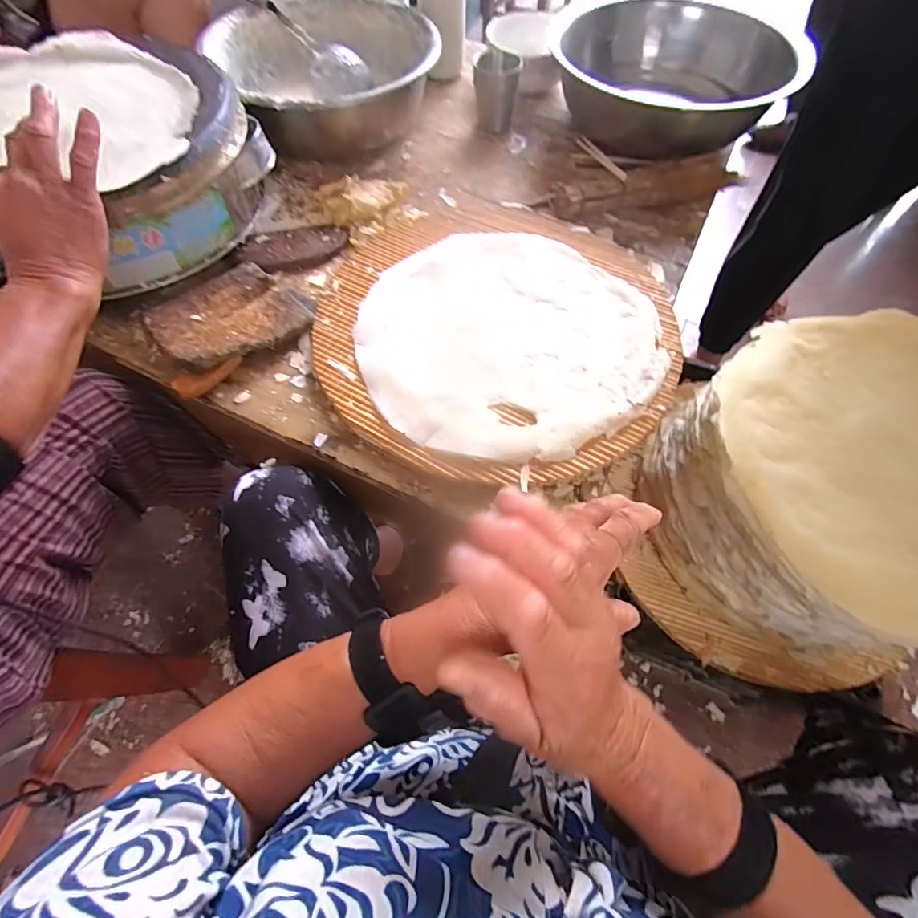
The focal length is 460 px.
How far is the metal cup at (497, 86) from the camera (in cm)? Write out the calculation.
Edge pixels: (500, 50), (484, 131)
Real span ≈ 13.6 cm
Apparent span = √((500 − 484)² + (131 − 50)²) = 83 px
Distance = focal length × real span ÷ apparent span = 460 × 13.6 ÷ 83 = 75.4 cm
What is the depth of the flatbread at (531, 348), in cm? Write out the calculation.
Edge pixels: (354, 352), (672, 352)
Real span ≈ 37.0 cm
Apparent span = 672 − 354 = 318 px
Distance = focal length × real span ÷ apparent span = 460 × 37.0 ÷ 318 = 53.5 cm
